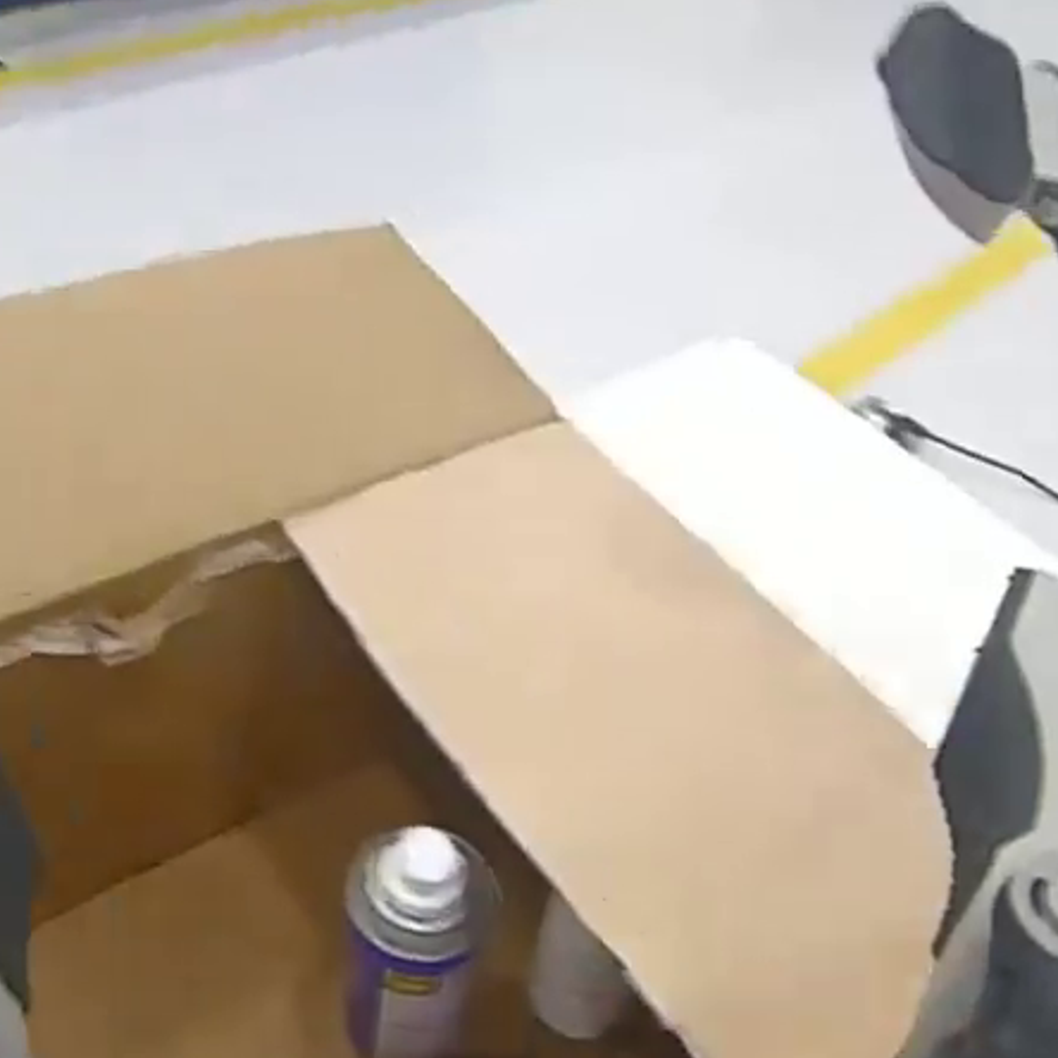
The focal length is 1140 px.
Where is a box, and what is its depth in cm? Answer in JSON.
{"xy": [279, 575], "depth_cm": 36.9}
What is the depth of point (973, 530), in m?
0.65
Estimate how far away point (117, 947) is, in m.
0.41
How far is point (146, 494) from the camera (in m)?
0.36
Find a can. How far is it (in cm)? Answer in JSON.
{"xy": [418, 890], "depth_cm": 32.6}
